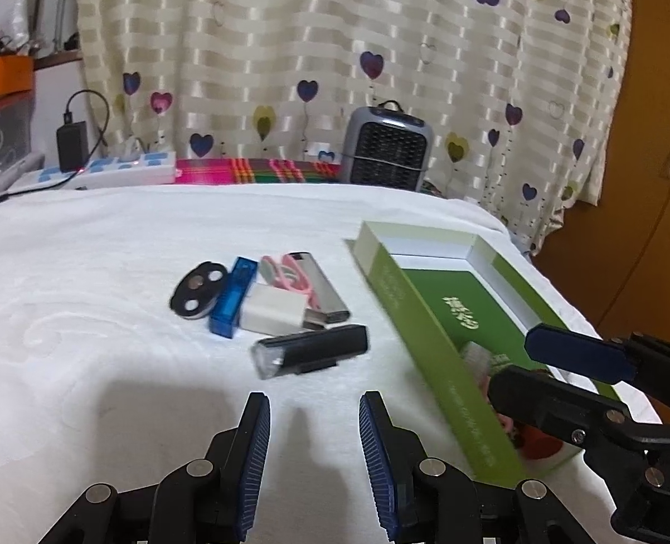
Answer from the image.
* **nearest pick (the open green box at (429, 319), the silver lighter at (319, 286)):** The open green box.
* **the blue case at (232, 296) to the pink clip at (285, 275) dist:** 5.3 cm.
* **deeper of the black bar light at (311, 349) and point (402, 441):** The black bar light at (311, 349).
* **point-to-point distance the black disc at (197, 296)–the silver lighter at (319, 286):** 9.2 cm.
* **point-to-point distance the white plug at (271, 309)–the black bar light at (311, 349):** 4.1 cm.
* **measured depth of the pink clip at (285, 275):** 25.2 cm.
* **depth at the black disc at (197, 296):** 21.5 cm.
